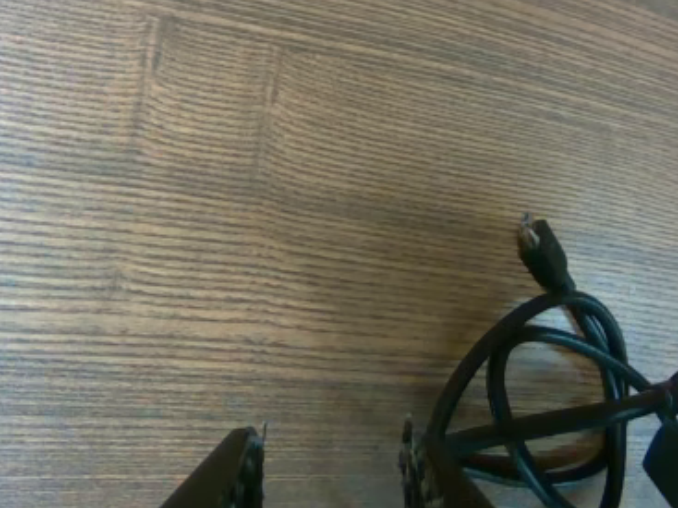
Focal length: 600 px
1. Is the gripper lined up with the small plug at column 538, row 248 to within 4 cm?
no
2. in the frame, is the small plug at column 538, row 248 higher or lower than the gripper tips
higher
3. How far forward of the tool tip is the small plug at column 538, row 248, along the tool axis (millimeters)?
126 mm
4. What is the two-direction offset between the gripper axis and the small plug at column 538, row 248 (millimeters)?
right: 72 mm / down: 23 mm
